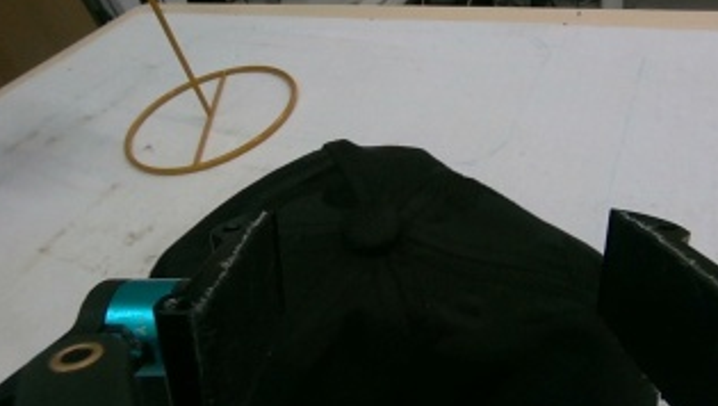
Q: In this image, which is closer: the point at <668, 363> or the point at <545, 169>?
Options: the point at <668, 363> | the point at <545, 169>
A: the point at <668, 363>
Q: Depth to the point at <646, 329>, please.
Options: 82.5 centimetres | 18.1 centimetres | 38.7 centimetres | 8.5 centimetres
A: 8.5 centimetres
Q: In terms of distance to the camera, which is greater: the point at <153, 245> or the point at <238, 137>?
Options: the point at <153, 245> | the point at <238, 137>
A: the point at <238, 137>
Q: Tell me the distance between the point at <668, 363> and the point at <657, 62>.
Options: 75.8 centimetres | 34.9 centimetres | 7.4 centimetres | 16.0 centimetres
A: 34.9 centimetres
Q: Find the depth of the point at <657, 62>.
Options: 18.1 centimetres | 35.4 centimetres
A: 35.4 centimetres
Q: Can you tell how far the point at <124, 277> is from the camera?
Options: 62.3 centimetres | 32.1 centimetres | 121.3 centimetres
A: 32.1 centimetres
